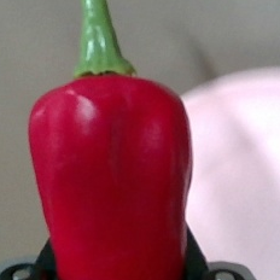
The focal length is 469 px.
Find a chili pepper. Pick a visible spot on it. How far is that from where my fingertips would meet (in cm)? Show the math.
Where the fingertips would meet: pixel (125, 258), depth ≈ 16.4 cm
Chili pepper: pixel (111, 196), depth ≈ 11.2 cm
Ahead = object depth - fingertip depth = 11.2 - 16.4 = -5.2 cm
Right of the fingertips ≈ 0.0 cm
Down from the fingertips ≈ -3.5 cm
Distance = √(ahead² + right² + down²) = √((-5.2)² + 0.0² + (-3.5)²) = 6.3 cm
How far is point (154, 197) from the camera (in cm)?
11.3
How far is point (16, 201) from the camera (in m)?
0.317
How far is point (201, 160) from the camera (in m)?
0.262
